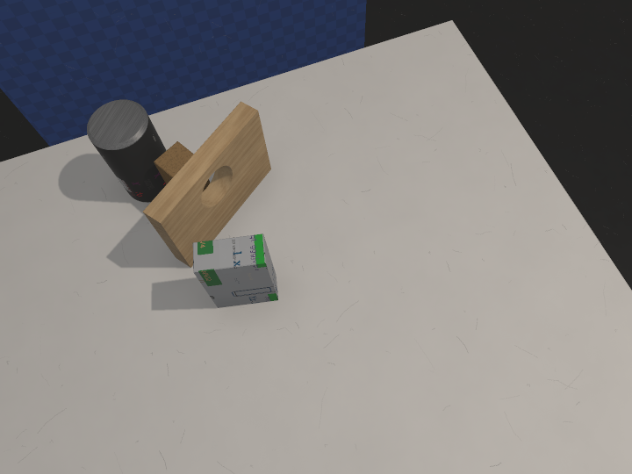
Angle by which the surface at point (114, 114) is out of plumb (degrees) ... 90 degrees
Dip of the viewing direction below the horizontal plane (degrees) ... 65 degrees
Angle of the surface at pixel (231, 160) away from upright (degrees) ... 0 degrees
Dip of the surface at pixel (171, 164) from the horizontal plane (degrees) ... 0 degrees
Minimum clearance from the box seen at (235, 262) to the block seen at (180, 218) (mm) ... 37 millimeters
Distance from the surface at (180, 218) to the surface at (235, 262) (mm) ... 87 millimeters
